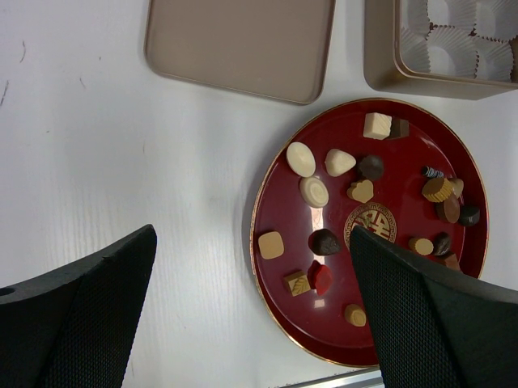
- If the gripper's lateral error is its position minus the gold emblem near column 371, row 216's, with leftward positive in the camera view, is that error positive or negative?
- positive
- Where should a text box go to avoid covering the gold emblem, left or right?
- left
